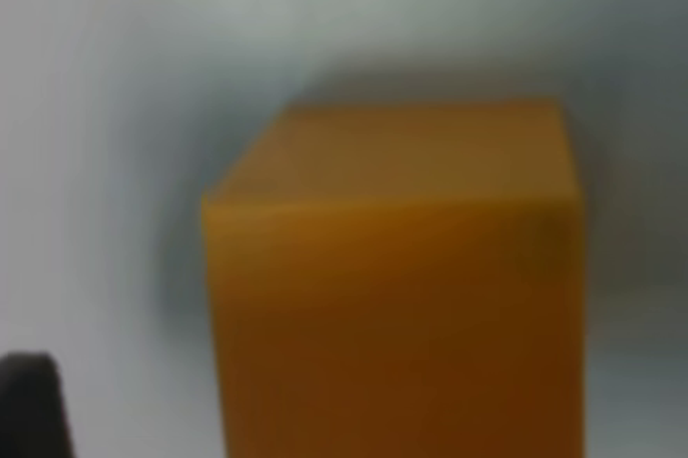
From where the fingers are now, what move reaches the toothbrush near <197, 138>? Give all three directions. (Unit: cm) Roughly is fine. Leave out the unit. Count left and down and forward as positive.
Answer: No toothbrush in view.
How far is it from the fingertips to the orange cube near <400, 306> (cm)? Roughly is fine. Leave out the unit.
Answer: 3
